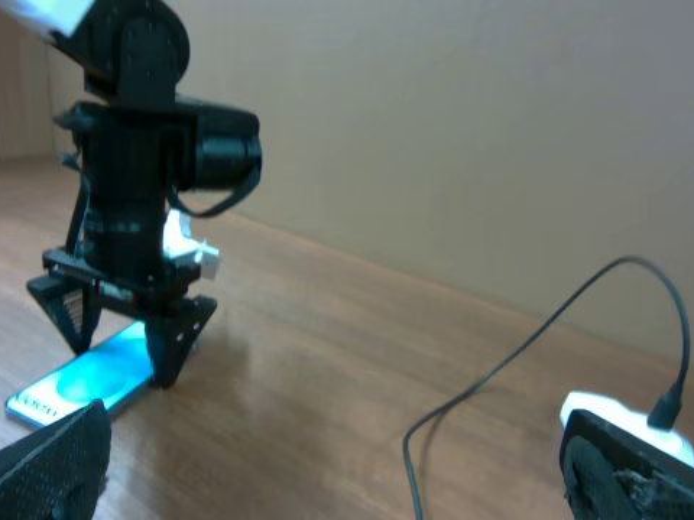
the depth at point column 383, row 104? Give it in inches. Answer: 24.0 inches
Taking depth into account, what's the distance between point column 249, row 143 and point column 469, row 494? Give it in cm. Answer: 29.9 centimetres
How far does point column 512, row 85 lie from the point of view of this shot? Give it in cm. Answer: 53.3 centimetres
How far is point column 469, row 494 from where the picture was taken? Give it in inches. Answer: 12.8 inches
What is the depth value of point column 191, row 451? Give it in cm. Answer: 32.2 centimetres
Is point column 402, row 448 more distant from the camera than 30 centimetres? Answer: yes
